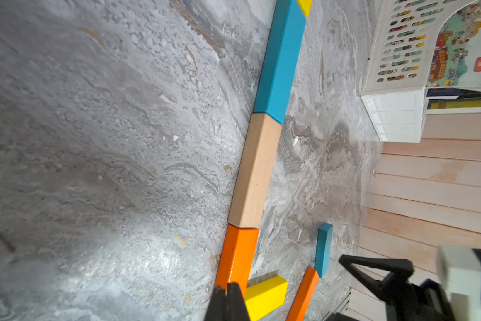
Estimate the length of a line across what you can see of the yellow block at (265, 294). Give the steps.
Actual span ≈ 3.5 cm
Edge pixels: (261, 282), (272, 310)
Apparent span = √((272 - 261)² + (310 - 282)²) = 30 px
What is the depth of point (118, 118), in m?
0.099
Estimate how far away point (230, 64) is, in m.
0.143
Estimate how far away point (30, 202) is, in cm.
8.2
